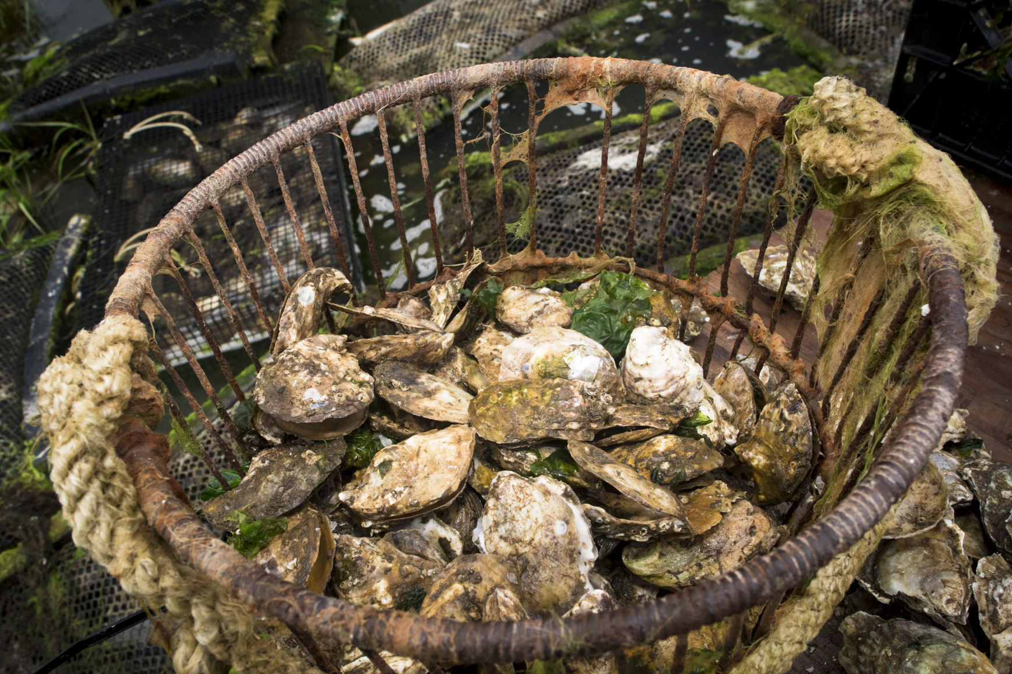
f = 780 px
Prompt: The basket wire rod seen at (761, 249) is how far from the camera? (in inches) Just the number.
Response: 22.9

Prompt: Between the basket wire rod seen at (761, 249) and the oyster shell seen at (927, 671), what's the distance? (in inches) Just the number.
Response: 11.9

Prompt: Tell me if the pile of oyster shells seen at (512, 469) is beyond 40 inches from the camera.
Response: No

